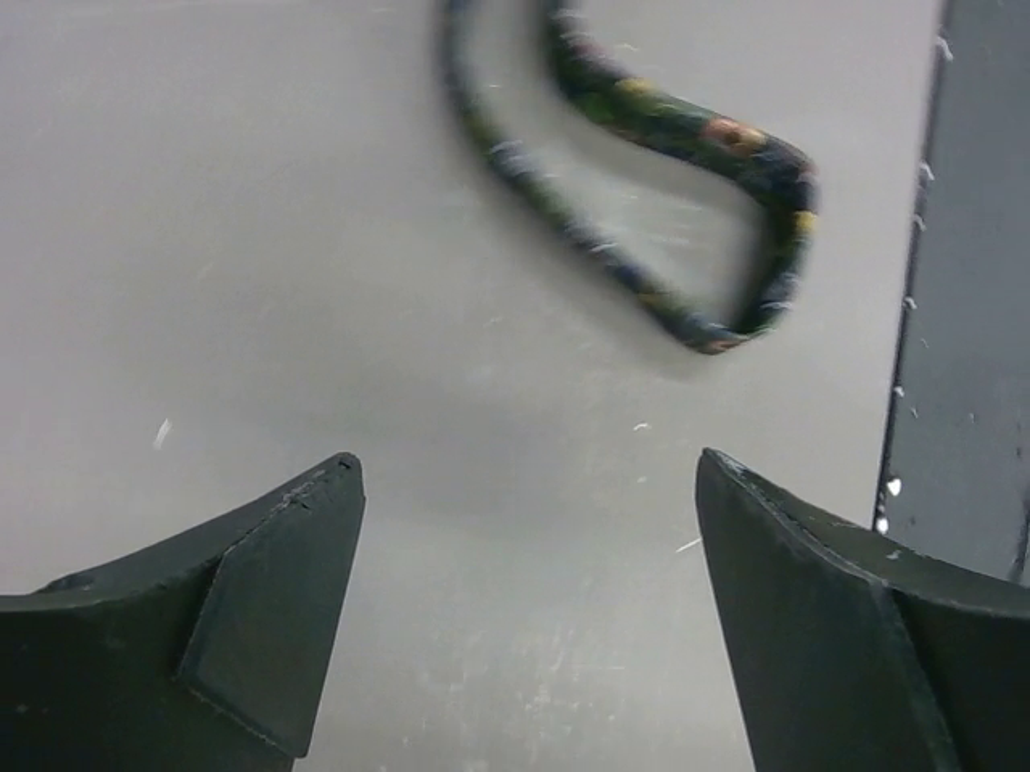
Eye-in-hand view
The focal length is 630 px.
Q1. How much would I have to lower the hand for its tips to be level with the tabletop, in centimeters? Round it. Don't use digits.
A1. ten centimetres

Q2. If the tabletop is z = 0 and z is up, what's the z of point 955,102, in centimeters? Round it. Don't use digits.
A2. zero centimetres

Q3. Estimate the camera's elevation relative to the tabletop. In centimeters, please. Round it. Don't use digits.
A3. twenty-five centimetres

